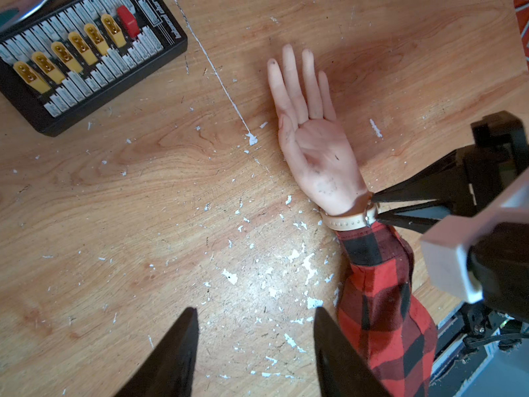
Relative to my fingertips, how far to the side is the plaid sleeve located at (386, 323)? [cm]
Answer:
Right 13.8 centimetres
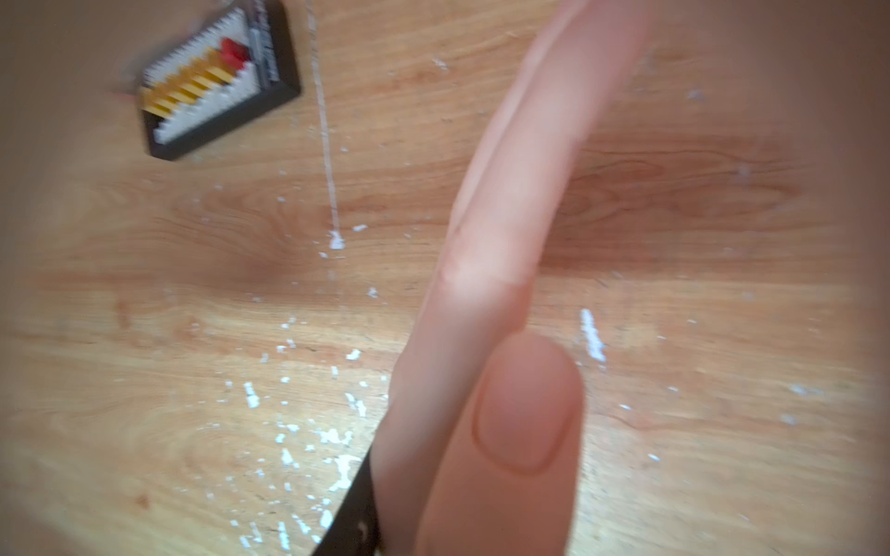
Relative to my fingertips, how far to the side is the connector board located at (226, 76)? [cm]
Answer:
Left 15.6 centimetres
